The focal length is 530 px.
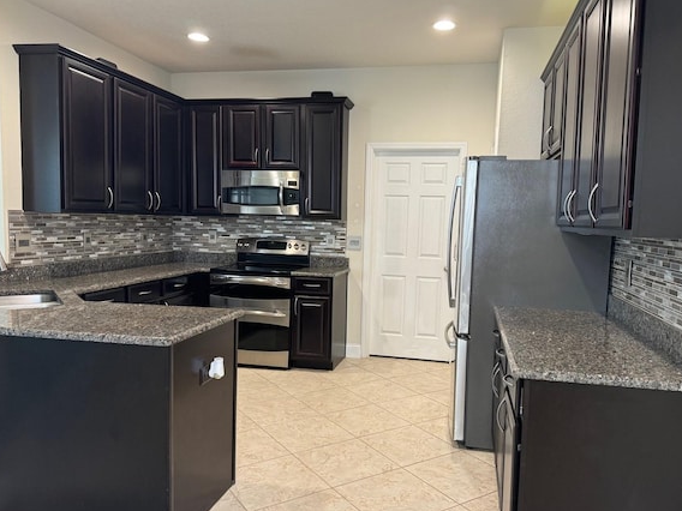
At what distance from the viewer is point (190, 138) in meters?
4.98

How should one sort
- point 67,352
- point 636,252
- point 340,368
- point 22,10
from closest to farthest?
1. point 67,352
2. point 636,252
3. point 22,10
4. point 340,368

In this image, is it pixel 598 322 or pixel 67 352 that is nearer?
pixel 67 352

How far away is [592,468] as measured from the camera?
1.72 metres

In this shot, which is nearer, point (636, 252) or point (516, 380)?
point (516, 380)

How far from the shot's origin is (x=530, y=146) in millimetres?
3765

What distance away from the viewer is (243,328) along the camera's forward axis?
472 centimetres

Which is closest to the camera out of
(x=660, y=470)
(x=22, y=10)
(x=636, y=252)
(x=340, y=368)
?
(x=660, y=470)

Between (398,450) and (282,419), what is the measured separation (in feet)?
2.80

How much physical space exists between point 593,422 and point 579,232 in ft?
3.17

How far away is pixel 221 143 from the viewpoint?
16.2ft

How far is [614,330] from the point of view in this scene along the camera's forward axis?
2427 millimetres

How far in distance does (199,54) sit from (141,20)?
84 cm

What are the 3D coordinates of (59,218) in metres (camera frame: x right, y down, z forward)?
(-2.04, -0.26, 3.91)

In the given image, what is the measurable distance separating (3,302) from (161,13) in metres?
2.15

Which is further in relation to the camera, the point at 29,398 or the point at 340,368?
the point at 340,368

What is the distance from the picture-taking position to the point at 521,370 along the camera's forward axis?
1.76 m

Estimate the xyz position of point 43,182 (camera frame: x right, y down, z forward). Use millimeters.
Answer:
(-1921, -468, 3503)

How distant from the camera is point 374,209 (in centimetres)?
508

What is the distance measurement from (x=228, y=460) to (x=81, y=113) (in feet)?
8.21

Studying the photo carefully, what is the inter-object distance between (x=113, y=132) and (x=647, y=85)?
11.5ft

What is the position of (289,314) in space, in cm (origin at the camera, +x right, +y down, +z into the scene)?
(-44, 52, 463)

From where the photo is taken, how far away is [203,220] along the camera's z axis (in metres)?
5.42
